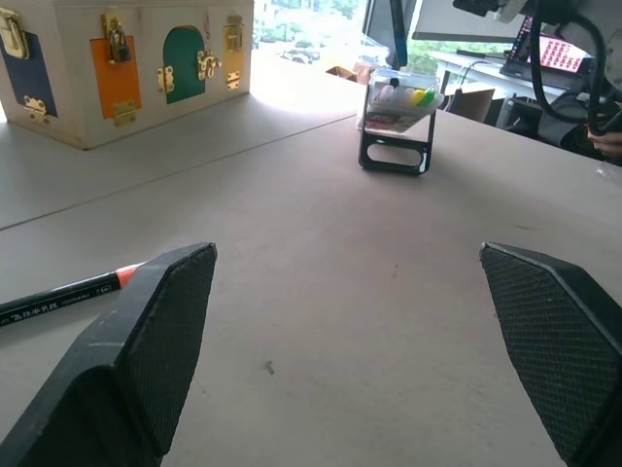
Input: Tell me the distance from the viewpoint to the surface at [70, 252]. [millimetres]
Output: roughly 236 millimetres
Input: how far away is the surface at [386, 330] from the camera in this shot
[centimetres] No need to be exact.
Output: roughly 22 centimetres
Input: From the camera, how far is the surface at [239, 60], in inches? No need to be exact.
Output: roughly 20 inches
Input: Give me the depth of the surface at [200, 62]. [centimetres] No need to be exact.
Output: roughly 43 centimetres
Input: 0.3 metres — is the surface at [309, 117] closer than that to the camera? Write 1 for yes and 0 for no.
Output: 0
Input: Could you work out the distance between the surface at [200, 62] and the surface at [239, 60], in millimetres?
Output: roughly 83 millimetres
